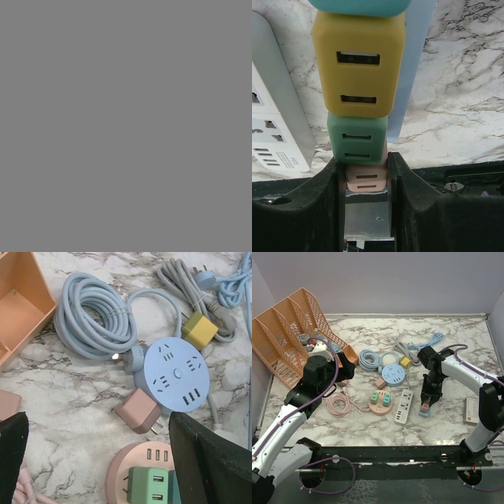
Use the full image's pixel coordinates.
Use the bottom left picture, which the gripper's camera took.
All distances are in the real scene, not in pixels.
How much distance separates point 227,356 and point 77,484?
31.9cm

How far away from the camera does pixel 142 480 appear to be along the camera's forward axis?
0.30 metres

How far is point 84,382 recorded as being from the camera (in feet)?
1.23

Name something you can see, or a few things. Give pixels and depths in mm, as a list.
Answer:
- yellow plug (198, 330): 443 mm

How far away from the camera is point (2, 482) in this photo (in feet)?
0.36

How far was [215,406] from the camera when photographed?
17.54 inches

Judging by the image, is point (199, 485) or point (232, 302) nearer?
point (199, 485)

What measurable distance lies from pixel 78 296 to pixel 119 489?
0.22 meters

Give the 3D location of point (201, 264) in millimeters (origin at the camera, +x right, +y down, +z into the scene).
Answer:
(135, -205, 534)

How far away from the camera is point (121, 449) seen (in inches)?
14.64

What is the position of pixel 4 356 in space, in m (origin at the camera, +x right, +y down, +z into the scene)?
(-0.126, -0.022, 0.298)

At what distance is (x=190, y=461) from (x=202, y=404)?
0.34 m

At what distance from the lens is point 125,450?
357 millimetres

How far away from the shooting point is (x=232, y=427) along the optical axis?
0.46m

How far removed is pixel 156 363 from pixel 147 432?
0.307 ft

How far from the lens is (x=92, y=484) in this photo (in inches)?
13.56

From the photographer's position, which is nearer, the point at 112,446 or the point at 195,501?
the point at 195,501

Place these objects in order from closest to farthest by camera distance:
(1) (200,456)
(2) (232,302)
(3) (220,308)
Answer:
1. (1) (200,456)
2. (3) (220,308)
3. (2) (232,302)
